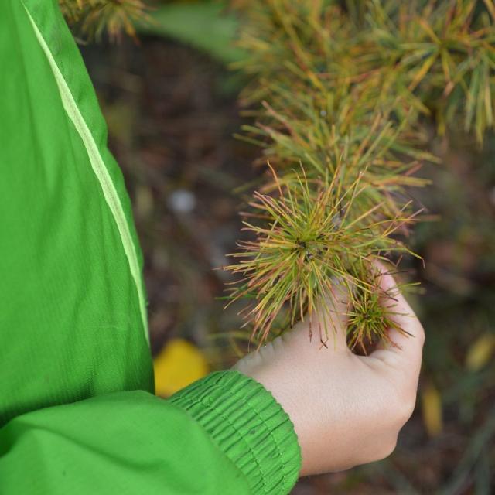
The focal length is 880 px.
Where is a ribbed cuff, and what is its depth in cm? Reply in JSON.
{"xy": [247, 428], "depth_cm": 40.7}
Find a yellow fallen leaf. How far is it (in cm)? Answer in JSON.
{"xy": [178, 366], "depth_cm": 76.4}
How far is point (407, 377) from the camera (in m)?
0.453
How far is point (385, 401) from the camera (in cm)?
44.5
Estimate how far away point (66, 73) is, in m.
0.423
